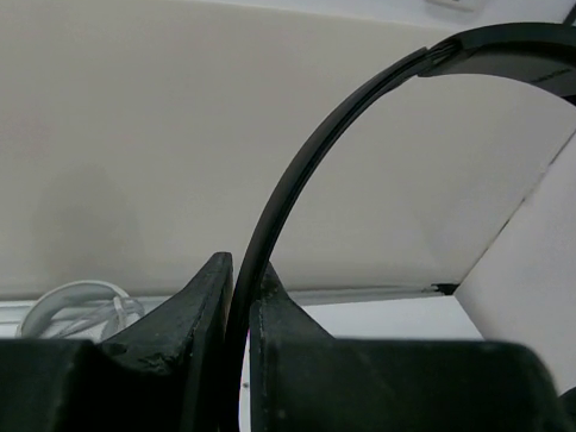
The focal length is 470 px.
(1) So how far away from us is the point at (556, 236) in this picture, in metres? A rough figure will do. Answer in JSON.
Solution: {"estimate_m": 0.86}
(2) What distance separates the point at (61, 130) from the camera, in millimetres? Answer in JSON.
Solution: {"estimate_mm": 557}
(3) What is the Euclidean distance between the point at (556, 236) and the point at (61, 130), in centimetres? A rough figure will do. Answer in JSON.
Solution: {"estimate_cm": 83}
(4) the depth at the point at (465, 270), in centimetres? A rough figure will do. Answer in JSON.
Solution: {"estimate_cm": 105}
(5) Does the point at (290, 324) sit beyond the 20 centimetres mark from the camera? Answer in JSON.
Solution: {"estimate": false}
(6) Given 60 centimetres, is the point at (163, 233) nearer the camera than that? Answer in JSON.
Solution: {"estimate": false}
